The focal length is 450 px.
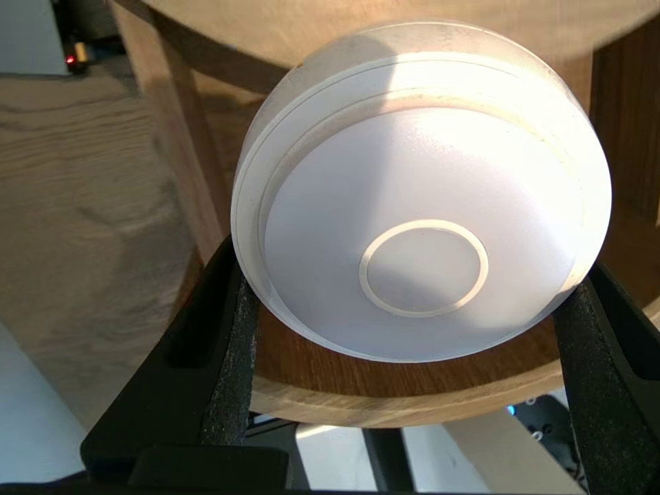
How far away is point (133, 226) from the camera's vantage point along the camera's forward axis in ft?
2.48

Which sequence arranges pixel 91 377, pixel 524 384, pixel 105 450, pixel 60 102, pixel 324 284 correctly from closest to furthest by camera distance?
pixel 105 450, pixel 324 284, pixel 524 384, pixel 60 102, pixel 91 377

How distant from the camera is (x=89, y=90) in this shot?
66.9cm

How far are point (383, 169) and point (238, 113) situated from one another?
0.21 metres

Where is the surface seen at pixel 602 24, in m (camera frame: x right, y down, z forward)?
(0.120, -0.098, 0.186)

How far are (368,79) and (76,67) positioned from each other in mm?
716

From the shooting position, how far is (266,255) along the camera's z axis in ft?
0.29

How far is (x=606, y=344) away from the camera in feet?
0.25

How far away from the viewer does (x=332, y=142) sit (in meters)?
0.07

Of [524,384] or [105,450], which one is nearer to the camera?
[105,450]

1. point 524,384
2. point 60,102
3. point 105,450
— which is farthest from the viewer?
point 60,102

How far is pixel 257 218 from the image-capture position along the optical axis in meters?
0.09

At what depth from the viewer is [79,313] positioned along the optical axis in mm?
812

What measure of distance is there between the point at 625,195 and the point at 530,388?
0.15 meters

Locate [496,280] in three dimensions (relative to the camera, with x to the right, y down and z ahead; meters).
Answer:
(0.034, 0.007, 0.088)

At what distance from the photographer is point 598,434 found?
0.08 metres

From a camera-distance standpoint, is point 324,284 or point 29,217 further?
point 29,217

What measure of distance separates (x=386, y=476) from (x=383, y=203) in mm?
336

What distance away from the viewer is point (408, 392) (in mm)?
234

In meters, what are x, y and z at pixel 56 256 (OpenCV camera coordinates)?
(-0.448, 0.015, 0.772)

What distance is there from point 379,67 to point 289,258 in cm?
3.9

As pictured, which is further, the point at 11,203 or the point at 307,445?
the point at 11,203

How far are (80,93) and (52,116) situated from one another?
56mm
